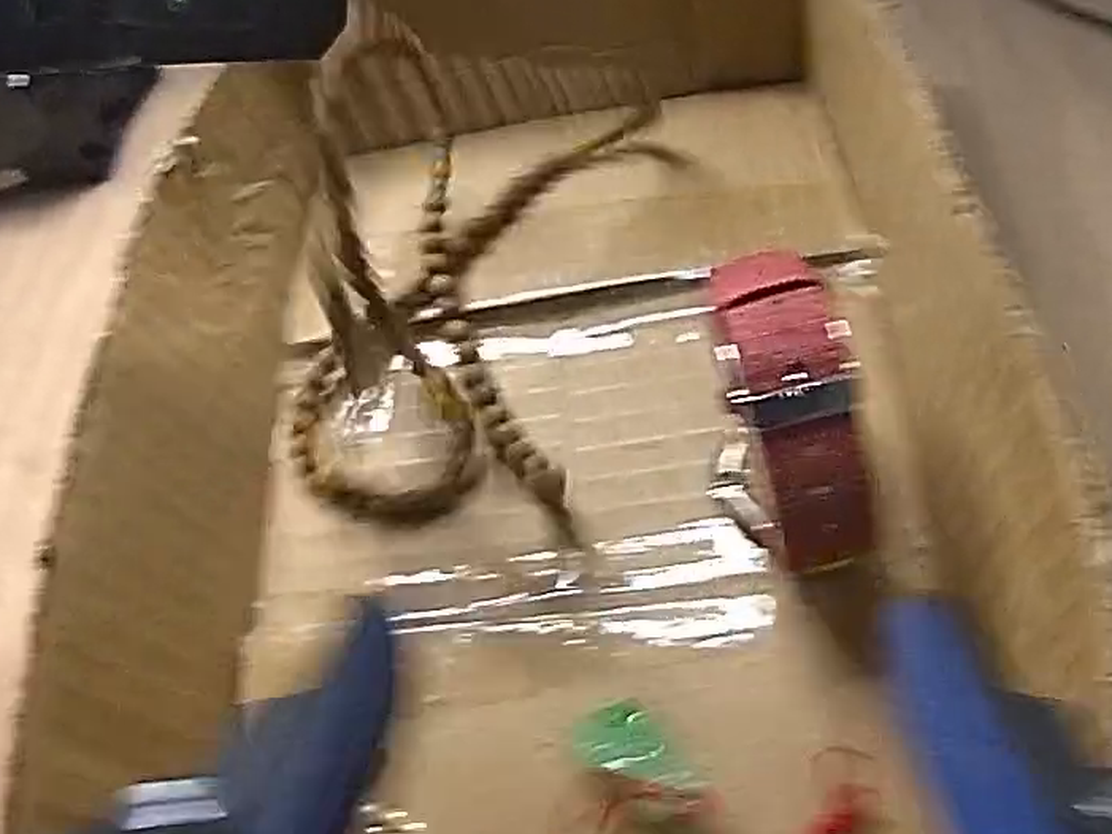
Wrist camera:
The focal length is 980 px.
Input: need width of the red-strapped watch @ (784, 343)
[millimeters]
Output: Width-wise, the red-strapped watch @ (784, 343) comes in at 19 millimeters.
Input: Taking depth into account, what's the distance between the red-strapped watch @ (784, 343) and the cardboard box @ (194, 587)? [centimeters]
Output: The straight-line distance between the red-strapped watch @ (784, 343) and the cardboard box @ (194, 587) is 13.5 centimeters.
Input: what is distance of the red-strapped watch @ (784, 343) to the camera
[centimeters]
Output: The depth of the red-strapped watch @ (784, 343) is 16.2 centimeters.
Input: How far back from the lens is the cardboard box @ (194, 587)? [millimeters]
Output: Along the camera's viewing axis, the cardboard box @ (194, 587) is 191 millimeters out.
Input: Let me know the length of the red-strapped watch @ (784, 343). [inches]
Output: The longest measurement of the red-strapped watch @ (784, 343) is around 2.3 inches.
